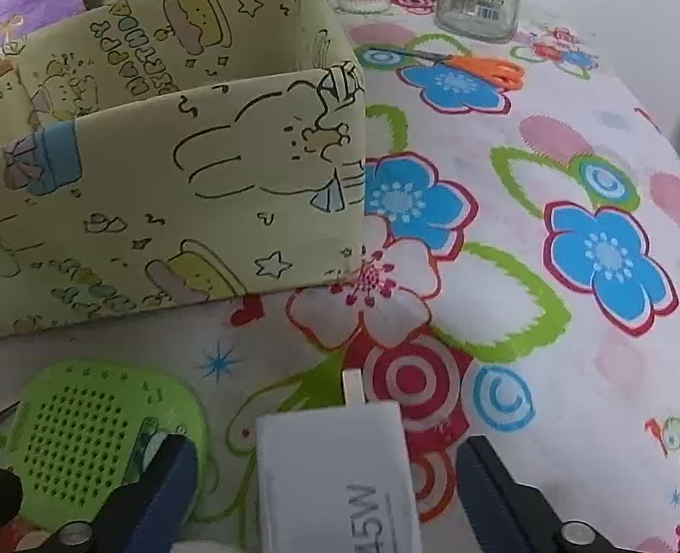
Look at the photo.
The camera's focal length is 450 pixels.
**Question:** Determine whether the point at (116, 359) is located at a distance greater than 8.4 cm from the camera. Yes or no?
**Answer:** Yes

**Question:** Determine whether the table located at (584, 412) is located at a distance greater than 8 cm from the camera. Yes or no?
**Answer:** Yes

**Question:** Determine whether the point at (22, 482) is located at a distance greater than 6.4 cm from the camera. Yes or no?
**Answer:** Yes

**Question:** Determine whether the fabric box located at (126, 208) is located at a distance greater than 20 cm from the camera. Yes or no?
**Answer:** No

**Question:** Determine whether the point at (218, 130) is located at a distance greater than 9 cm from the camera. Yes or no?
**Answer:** Yes

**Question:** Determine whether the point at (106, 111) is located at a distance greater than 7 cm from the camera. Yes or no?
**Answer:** Yes

